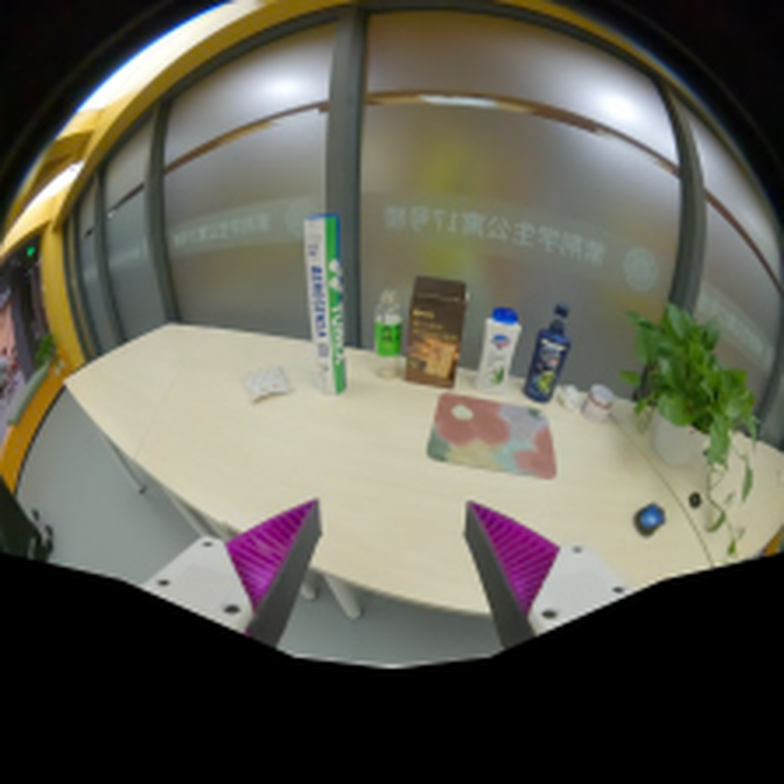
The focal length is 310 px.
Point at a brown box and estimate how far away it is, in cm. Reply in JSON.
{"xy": [435, 330], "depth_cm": 64.0}
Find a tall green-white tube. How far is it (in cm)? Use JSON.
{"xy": [330, 302], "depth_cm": 56.2}
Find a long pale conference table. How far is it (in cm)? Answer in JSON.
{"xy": [246, 428], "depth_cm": 59.0}
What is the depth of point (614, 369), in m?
0.755
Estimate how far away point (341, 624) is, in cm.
86.9
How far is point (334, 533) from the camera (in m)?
0.415
